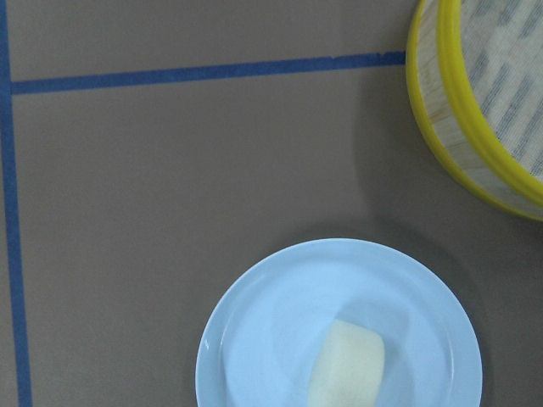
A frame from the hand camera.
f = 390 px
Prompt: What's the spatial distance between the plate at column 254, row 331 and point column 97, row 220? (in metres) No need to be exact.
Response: A string stretched from the plate at column 254, row 331 to point column 97, row 220 would measure 0.13 metres.

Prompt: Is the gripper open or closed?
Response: The gripper isn't visible in the photo, so I can't tell.

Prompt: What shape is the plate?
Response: Round

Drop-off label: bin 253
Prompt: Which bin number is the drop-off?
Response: Bin 253

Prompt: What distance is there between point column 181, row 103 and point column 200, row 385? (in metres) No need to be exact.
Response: The segment joining point column 181, row 103 and point column 200, row 385 has a length of 0.19 metres.

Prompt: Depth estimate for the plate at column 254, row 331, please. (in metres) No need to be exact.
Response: The z-distance from the camera to the plate at column 254, row 331 is 0.27 metres.

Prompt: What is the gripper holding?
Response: No gripper can be seen in the photo, so I can't tell whether it is holding anything.

